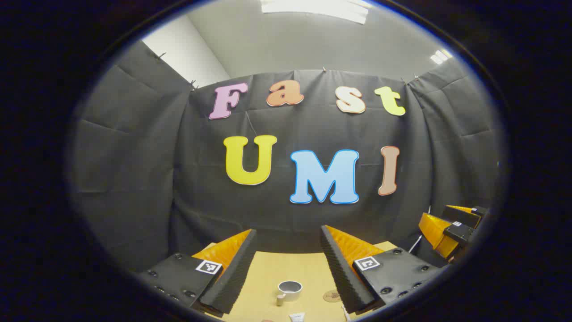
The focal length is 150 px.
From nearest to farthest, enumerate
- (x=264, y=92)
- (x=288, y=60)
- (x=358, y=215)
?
1. (x=358, y=215)
2. (x=264, y=92)
3. (x=288, y=60)

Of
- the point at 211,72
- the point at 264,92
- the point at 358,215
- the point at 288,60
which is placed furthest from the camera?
the point at 288,60

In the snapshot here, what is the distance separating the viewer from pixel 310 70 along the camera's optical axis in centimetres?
89.4

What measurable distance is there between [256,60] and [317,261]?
2.977 m

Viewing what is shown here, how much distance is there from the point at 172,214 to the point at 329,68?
293.6cm

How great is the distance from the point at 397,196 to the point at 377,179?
23.2cm

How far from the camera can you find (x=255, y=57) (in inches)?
68.26

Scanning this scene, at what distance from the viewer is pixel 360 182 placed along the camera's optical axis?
754 millimetres

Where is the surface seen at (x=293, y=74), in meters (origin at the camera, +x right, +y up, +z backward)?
(0.061, 0.788, -0.915)

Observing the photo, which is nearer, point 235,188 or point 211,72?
point 235,188

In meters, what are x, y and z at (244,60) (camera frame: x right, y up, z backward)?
(-0.722, 2.027, -1.769)

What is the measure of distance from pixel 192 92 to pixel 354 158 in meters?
1.507

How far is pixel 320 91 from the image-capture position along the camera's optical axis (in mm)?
849

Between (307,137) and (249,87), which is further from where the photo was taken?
(249,87)

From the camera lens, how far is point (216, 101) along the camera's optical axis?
3.084 ft

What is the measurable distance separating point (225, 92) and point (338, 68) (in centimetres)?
193.0

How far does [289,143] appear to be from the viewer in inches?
32.38

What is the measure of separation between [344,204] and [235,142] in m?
0.797

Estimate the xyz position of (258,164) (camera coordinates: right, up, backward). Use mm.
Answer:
(-166, -12, -829)

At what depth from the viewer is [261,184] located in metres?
0.801

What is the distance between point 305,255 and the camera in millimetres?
690

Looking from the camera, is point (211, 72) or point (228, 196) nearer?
point (228, 196)

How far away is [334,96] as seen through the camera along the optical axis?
83.5 centimetres
